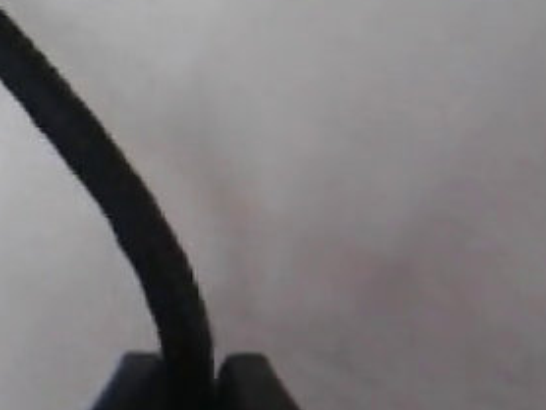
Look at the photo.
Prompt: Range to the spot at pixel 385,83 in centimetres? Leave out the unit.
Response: 14.1

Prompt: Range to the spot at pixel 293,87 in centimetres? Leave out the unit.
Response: 14.1

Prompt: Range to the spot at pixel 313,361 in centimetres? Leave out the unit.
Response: 14.6

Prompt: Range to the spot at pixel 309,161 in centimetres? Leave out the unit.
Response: 14.2

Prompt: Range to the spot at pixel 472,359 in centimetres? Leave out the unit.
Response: 14.7

